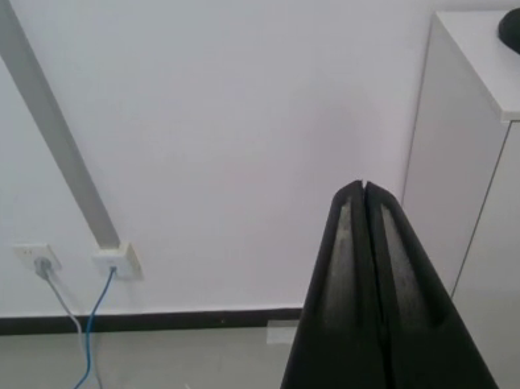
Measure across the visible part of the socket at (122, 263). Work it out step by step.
Real size ≈ 6.7 cm
Opposite edges: (99, 270), (137, 259)
Size in the image = √((137 − 99)² + (270 − 259)²) = 40 px
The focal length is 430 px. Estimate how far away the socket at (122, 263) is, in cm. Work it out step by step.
Distance = focal length × real size / size in the image = 430 × 6.7 / 40 = 72.0 cm
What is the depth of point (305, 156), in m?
0.615
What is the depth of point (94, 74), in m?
0.516
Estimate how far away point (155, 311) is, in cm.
83.4
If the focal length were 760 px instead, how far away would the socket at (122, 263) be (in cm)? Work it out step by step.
Distance = focal length × real size / size in the image = 760 × 6.7 / 40 = 127.3 cm
